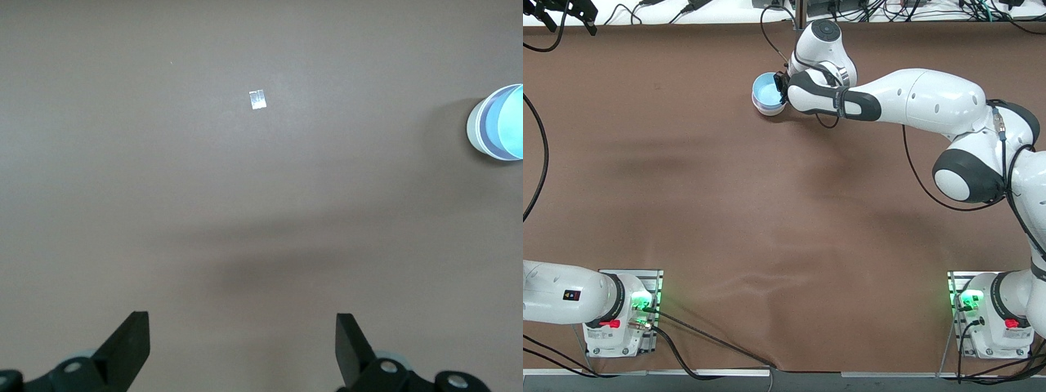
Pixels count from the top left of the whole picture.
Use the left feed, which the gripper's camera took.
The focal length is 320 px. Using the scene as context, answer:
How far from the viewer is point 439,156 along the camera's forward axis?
55.3 cm

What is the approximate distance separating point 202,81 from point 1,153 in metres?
0.39

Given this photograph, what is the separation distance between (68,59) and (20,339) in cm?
54.9

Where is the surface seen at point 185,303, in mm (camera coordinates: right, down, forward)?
(-149, 199, 604)

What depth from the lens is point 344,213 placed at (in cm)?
57.1

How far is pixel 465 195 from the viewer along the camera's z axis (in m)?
0.56

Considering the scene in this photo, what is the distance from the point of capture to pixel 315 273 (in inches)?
23.13

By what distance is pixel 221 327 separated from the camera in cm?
60.9

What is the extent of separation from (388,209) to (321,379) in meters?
0.36

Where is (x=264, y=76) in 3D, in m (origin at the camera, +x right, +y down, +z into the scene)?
(0.002, -0.212, 0.544)

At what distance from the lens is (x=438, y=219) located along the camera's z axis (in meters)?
0.57

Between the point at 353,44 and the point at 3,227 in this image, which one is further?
the point at 3,227

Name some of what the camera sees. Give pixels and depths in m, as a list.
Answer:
- small pale scrap (258, 99): 0.550 m

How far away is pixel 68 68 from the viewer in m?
0.55

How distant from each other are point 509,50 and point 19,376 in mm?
717

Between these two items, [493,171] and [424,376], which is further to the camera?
[424,376]

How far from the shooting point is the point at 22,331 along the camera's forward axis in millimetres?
623

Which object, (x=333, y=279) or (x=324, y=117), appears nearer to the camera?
(x=324, y=117)
